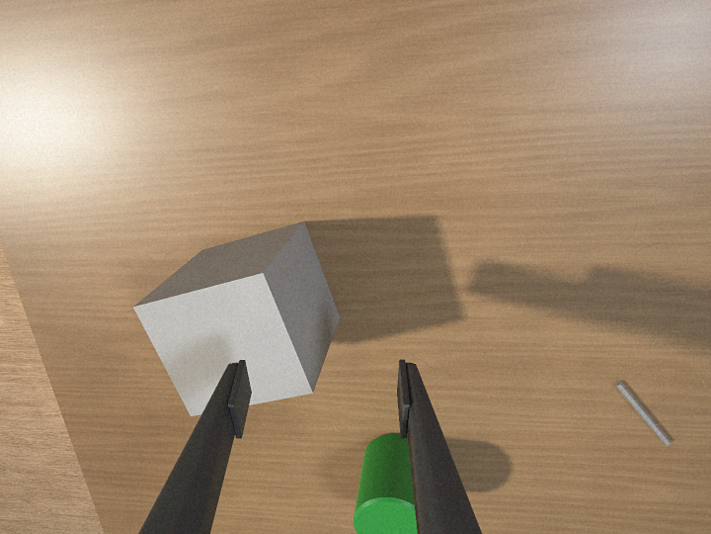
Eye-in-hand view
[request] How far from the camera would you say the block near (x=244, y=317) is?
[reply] approximately 155 mm
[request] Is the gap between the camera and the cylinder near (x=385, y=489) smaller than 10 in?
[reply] yes
